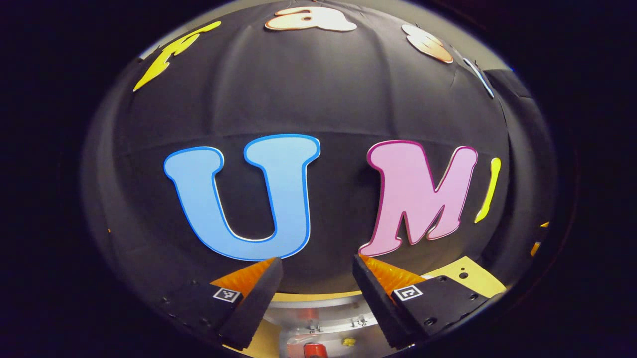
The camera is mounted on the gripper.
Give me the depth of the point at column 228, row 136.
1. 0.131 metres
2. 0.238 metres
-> 2. 0.238 metres
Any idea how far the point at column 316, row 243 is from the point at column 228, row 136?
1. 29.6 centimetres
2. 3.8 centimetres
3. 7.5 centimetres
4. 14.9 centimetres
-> 1. 29.6 centimetres
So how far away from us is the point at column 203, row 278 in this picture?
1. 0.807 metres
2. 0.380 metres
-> 2. 0.380 metres
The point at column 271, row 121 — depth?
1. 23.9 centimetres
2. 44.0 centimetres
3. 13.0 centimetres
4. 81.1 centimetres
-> 1. 23.9 centimetres
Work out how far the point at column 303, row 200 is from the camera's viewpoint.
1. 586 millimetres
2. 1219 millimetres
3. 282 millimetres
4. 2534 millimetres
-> 3. 282 millimetres
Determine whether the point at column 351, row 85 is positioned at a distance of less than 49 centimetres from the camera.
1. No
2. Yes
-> 2. Yes
